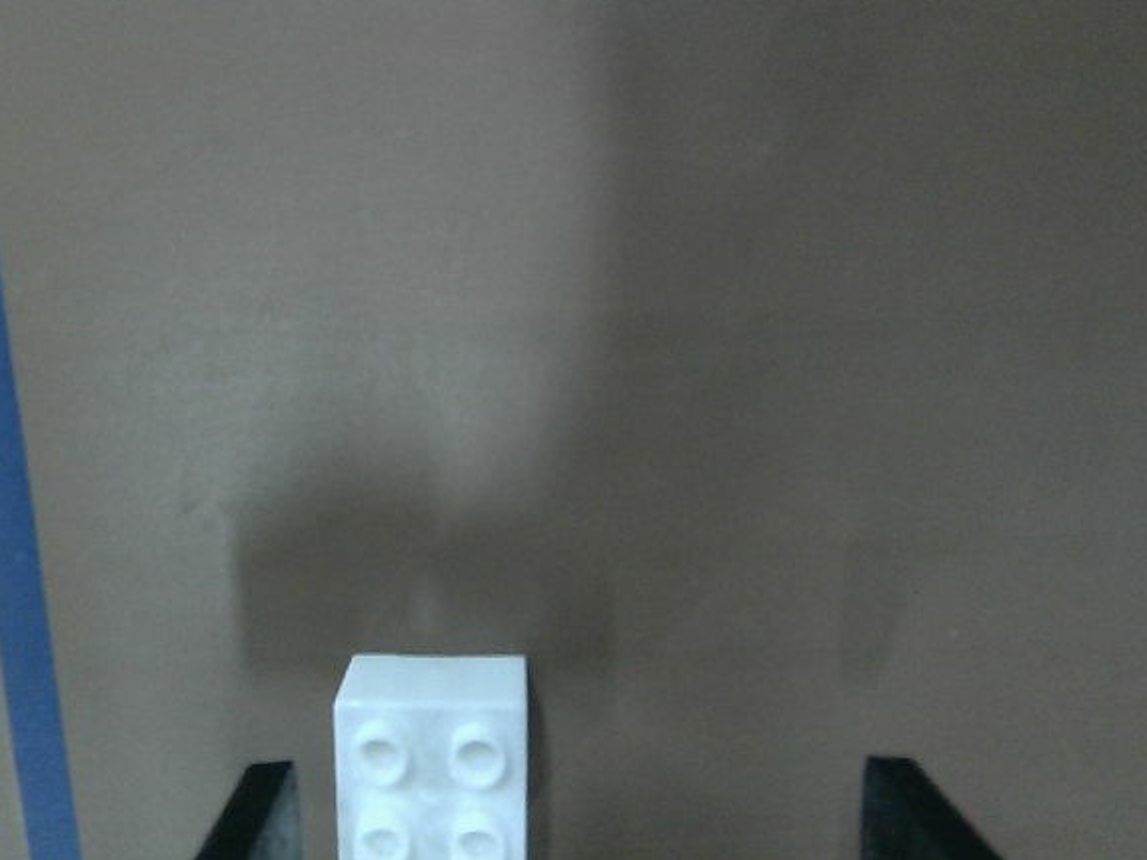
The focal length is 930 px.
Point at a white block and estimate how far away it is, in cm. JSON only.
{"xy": [430, 729], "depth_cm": 15.7}
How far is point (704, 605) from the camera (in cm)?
17.0
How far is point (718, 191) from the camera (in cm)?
15.7
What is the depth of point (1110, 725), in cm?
17.4
